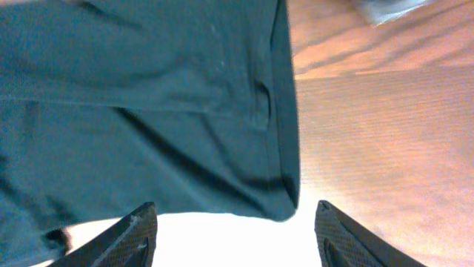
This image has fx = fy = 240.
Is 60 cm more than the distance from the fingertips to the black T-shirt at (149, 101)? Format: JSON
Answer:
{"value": true}
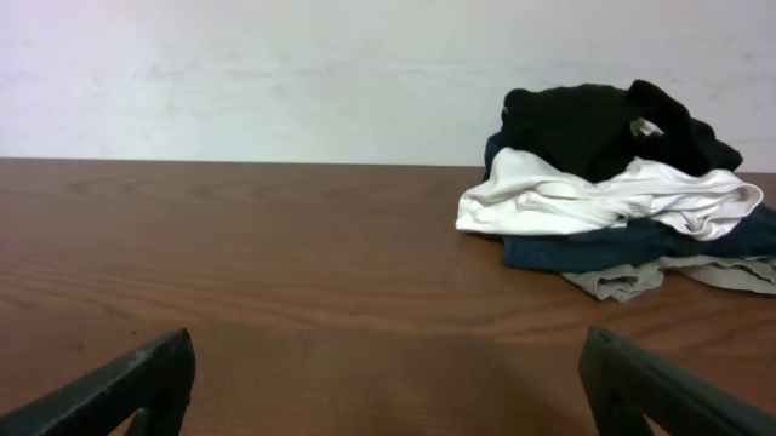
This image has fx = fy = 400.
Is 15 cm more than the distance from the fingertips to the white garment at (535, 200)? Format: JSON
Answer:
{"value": false}
